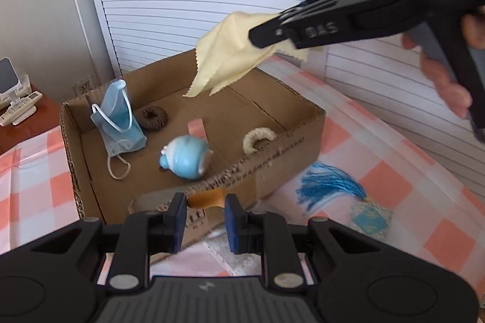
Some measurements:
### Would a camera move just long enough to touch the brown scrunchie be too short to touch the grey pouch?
no

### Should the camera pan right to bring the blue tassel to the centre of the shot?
yes

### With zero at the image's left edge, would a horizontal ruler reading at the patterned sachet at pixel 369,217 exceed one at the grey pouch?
yes

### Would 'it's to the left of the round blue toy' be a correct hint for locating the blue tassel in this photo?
no

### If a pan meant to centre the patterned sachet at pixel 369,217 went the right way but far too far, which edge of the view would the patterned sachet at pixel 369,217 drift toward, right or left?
left

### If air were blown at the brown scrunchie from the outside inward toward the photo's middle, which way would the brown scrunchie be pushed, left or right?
right

